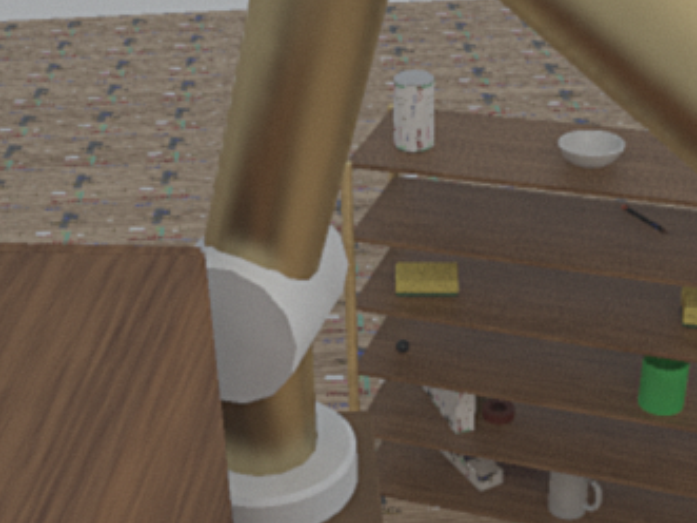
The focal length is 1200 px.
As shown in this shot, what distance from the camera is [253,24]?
2.207ft

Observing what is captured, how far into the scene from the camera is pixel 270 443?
807mm

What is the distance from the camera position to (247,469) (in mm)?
817

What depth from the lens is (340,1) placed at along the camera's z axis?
2.121ft

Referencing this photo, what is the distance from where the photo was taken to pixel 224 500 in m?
0.76
